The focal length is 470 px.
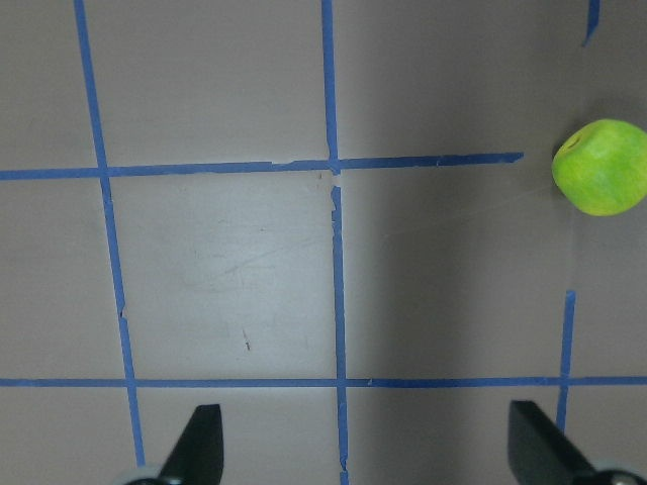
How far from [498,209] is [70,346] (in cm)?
48.6

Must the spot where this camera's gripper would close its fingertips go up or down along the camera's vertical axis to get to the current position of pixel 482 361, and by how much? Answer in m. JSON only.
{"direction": "down", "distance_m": 0.068}

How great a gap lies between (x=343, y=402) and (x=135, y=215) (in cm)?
30.2

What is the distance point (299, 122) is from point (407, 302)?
0.215 metres

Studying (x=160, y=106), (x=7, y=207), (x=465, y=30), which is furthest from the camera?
(x=7, y=207)

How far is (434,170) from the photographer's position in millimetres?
462

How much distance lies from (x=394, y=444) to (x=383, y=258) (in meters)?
0.217

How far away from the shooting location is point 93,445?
0.552 meters

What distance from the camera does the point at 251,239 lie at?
488 mm

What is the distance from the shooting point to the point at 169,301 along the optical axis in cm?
50.8

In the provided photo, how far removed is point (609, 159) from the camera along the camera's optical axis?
386mm

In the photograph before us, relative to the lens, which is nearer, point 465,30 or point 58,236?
point 465,30

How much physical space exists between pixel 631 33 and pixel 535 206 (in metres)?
0.175

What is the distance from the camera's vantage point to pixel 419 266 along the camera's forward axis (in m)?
0.484

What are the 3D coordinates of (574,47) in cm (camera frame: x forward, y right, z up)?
(43.1, 22.9, 18.1)

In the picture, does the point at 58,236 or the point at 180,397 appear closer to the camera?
the point at 58,236

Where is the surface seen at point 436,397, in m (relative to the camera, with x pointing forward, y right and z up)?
(0.514, 0.121, -0.168)

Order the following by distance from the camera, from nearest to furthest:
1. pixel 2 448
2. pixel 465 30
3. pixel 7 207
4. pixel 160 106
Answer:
pixel 465 30, pixel 160 106, pixel 7 207, pixel 2 448

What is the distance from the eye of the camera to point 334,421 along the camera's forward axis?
1.732ft

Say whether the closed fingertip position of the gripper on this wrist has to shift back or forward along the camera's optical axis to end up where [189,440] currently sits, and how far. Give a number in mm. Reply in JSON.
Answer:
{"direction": "back", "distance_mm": 37}

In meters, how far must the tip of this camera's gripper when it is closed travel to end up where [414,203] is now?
0.334

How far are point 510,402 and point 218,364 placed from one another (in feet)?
1.055

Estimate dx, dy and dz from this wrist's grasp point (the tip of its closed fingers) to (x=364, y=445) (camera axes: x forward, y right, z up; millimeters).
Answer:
(372, 31, -170)

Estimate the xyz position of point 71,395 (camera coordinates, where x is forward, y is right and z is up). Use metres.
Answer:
(0.539, -0.294, -0.174)

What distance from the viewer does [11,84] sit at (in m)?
0.467

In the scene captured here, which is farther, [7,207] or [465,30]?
[7,207]

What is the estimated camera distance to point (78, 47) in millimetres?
456
